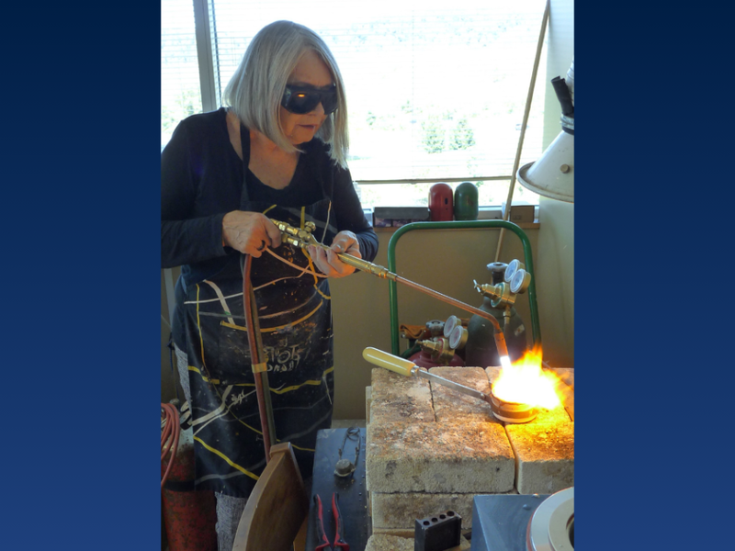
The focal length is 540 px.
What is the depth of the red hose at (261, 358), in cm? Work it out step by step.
Opposite edges: (244, 262), (270, 451)
Actual size ≈ 27.9 cm
Size in the image = √((270 - 244)² + (451 - 262)²) = 191 px
Distance from the camera = focal length · actual size / size in the image = 540 · 27.9 / 191 = 78.9 cm
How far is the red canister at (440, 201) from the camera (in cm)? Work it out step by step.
Opposite edges: (440, 182), (440, 221)
Actual size ≈ 12.8 cm
Size in the image = 221 - 182 = 39 px
Distance from the camera = focal length · actual size / size in the image = 540 · 12.8 / 39 = 177.2 cm
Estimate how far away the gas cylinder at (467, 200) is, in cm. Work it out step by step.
Opposite edges: (466, 181), (466, 220)
Actual size ≈ 12.9 cm
Size in the image = 220 - 181 = 39 px
Distance from the camera = focal length · actual size / size in the image = 540 · 12.9 / 39 = 178.6 cm
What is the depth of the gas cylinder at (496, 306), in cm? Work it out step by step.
Opposite edges: (499, 261), (493, 366)
Actual size ≈ 28.4 cm
Size in the image = √((499 - 493)² + (366 - 261)²) = 105 px
Distance from the camera = focal length · actual size / size in the image = 540 · 28.4 / 105 = 146.1 cm
